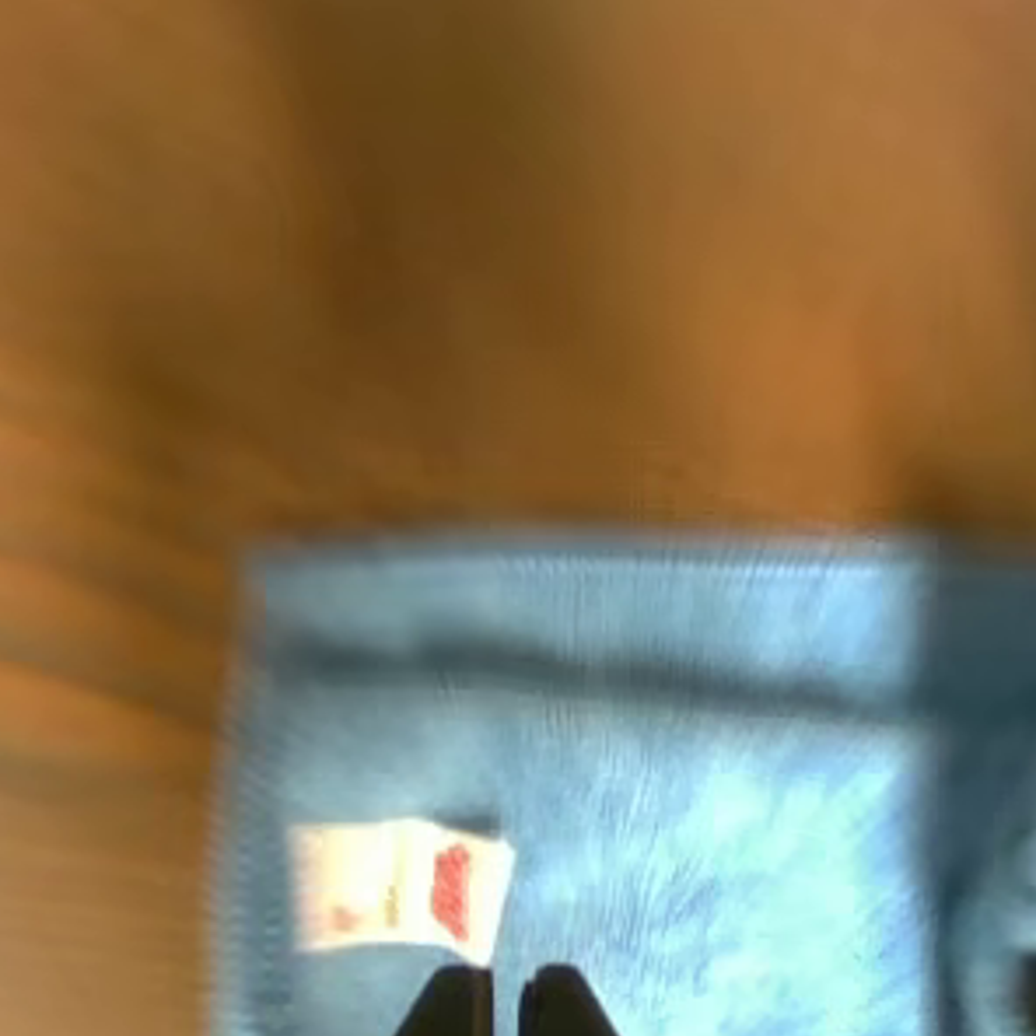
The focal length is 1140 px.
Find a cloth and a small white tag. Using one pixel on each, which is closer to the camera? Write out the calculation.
Cloth: at (820, 754), depth ≈ 22.2 cm
Small white tag: at (400, 880), depth ≈ 18.6 cm
Compare the depths: 18.6 < 22.2
Closer: small white tag
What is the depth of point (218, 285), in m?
0.19
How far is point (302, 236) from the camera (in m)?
0.19
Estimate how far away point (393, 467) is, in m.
0.20
